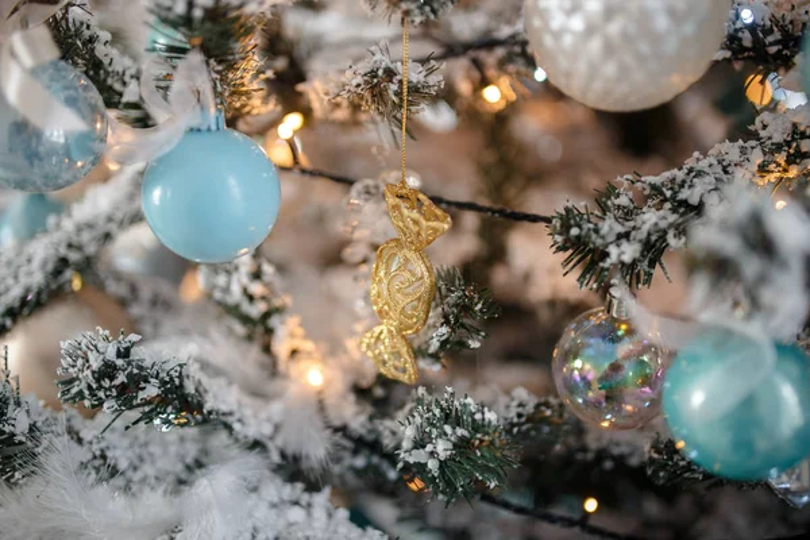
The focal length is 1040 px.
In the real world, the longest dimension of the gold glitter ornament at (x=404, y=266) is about 0.18 m.
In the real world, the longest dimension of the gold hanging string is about 0.08 m.
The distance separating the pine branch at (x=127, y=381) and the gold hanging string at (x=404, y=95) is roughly 0.20 m.
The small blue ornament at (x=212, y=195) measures 0.06 m across.
